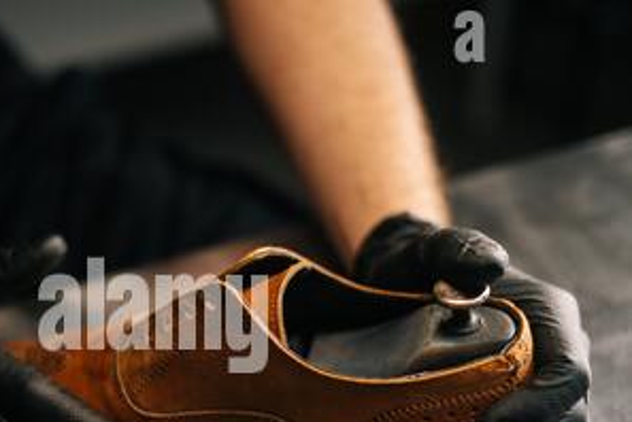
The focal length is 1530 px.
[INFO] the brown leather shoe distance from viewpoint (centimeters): 73.8
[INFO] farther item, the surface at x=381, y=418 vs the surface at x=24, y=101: surface at x=24, y=101
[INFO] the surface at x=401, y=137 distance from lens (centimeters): 95.4
